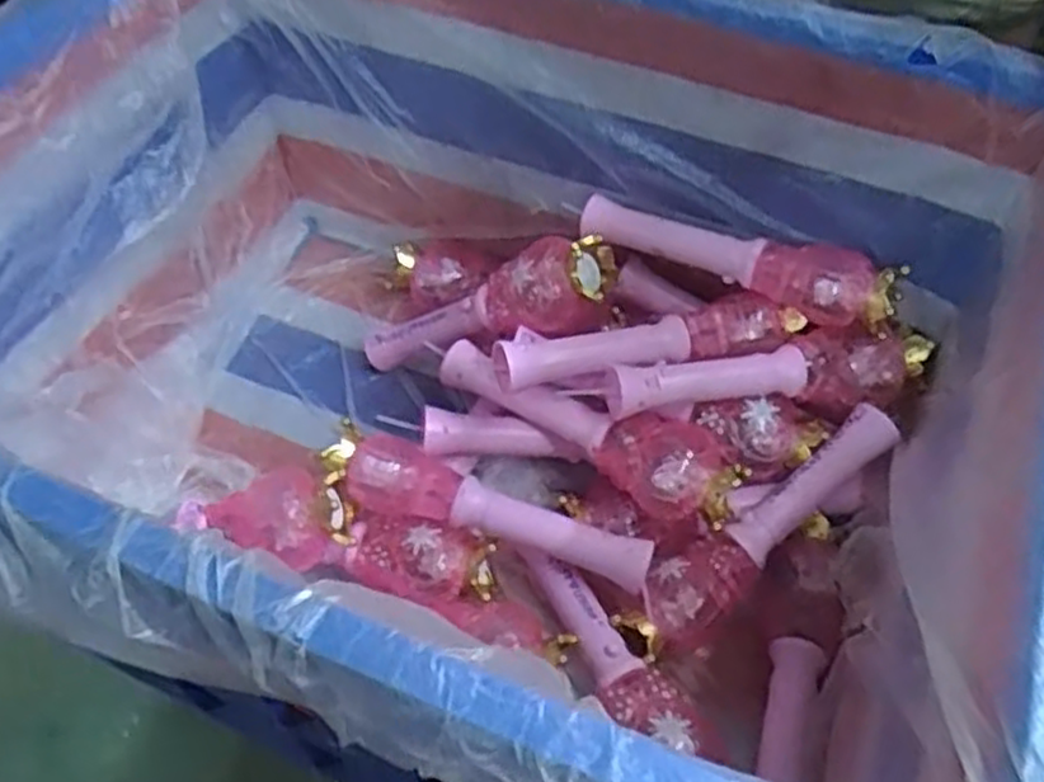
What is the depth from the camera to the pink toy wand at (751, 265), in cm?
84.8
